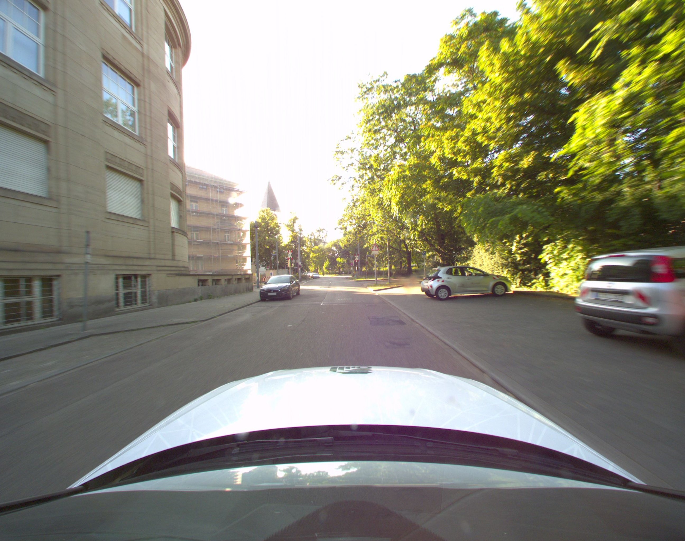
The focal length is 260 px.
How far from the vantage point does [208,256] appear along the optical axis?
3534 centimetres

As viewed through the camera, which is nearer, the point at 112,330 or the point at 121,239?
the point at 112,330

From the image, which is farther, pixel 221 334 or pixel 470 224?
pixel 470 224

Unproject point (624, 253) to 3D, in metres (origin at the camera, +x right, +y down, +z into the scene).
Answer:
(4.53, -0.25, 4.18)

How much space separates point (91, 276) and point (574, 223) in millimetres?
16366

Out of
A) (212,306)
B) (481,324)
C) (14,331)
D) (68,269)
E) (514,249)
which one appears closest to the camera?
(481,324)

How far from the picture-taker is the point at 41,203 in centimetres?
775

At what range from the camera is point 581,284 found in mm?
4893

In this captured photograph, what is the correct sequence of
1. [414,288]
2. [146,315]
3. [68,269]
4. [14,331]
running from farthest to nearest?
[414,288], [146,315], [68,269], [14,331]

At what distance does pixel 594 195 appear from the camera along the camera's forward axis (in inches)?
300

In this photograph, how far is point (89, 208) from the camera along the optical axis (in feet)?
29.6

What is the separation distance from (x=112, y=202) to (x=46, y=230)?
2.79 m

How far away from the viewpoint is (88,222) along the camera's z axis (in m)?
8.99

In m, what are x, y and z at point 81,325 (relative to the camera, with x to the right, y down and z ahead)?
(-8.45, 1.76, 8.13)

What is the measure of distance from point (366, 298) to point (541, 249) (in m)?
8.92

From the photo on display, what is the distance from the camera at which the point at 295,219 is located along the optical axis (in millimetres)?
60832

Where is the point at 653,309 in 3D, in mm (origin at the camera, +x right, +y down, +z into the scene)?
(4453, 588, 3722)

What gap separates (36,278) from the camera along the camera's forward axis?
7.55 metres

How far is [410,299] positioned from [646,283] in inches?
352

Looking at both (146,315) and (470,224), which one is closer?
(470,224)

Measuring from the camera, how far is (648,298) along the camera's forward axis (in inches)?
149

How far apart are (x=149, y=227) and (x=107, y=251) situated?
229 cm

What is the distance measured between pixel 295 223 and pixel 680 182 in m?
60.7
